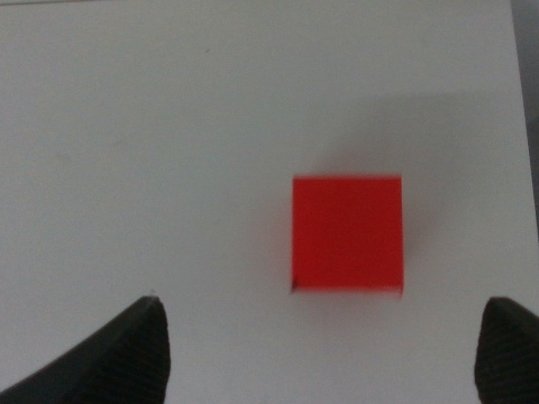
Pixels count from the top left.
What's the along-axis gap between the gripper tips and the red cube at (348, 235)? 10.8 cm
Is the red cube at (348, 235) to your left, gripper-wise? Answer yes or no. no
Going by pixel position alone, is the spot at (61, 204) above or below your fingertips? above
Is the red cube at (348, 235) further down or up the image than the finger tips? up
